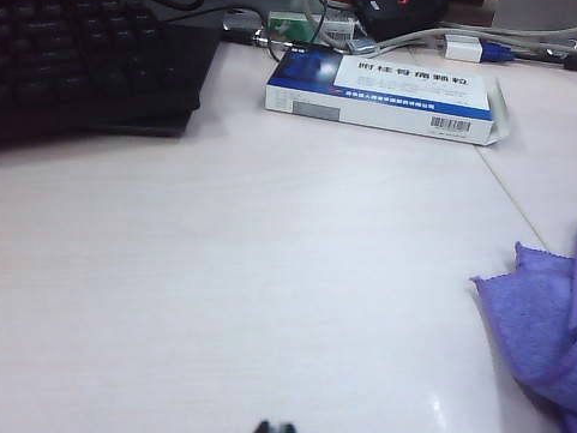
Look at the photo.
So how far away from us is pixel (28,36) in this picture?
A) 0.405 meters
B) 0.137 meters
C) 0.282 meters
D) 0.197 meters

A

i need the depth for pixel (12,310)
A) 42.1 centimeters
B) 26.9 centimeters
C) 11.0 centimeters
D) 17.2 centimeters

B

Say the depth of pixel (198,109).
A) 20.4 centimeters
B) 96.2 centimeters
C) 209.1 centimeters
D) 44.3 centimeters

D

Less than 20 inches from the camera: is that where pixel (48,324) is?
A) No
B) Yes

B

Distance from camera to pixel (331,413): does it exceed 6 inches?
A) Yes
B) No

A

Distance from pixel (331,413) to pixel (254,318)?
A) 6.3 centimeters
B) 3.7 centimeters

A

